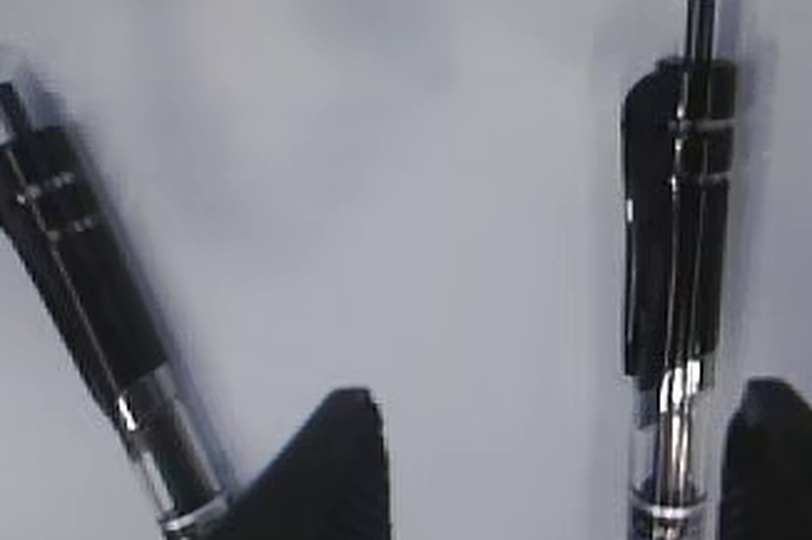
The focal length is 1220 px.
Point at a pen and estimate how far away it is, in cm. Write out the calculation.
Pixel: (46, 205)
Edge pixels: (61, 333), (139, 294)
Apparent span = √((139 − 61)² + (333 − 294)²) = 87 px
Actual span ≈ 1.4 cm
Distance from the camera = focal length × actual span / apparent span = 1220 × 1.4 / 87 = 19.6 cm
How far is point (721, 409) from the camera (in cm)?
18.7
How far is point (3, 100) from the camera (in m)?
0.194
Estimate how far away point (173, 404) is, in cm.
20.0
